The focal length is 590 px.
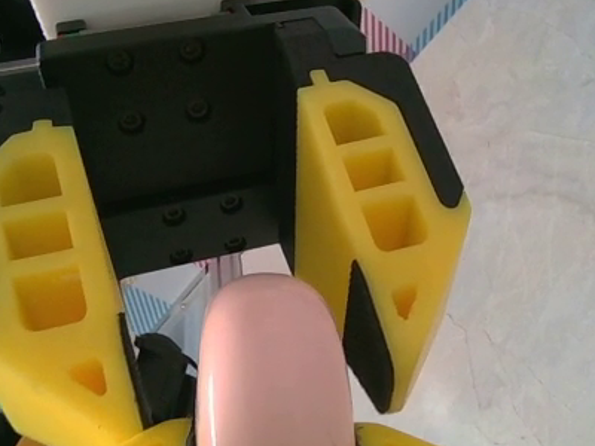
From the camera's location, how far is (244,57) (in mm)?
134

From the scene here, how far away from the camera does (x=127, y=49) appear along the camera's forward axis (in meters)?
0.12

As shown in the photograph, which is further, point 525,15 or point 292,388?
point 525,15

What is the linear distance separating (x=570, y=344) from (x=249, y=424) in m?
0.34

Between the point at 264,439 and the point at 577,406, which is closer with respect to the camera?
the point at 264,439

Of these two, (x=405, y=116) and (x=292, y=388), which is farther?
(x=405, y=116)

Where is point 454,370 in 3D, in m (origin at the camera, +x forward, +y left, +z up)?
(0.421, -0.112, -0.106)

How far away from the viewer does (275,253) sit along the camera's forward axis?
73.2cm

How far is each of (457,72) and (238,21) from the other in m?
0.52

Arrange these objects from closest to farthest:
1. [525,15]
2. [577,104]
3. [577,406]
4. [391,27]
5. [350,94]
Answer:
[350,94]
[577,406]
[577,104]
[525,15]
[391,27]

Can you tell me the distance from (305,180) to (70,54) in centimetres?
5.6

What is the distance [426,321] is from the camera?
101 millimetres

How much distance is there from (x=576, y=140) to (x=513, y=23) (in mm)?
190

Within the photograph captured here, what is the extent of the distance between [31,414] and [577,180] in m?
0.41

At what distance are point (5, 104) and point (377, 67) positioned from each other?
0.08 m

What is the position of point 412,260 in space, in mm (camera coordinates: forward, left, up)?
(105, -20, -7)

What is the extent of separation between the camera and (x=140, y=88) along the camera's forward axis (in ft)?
0.43

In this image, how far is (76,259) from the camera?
95 mm

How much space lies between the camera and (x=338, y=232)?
11.0 centimetres

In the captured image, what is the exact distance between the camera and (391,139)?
0.12 m

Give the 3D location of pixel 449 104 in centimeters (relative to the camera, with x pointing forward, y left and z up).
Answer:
(59.5, -15.2, 11.8)

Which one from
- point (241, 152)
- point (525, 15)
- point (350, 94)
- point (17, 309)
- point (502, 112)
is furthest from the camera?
point (525, 15)

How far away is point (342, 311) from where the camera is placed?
11.6cm
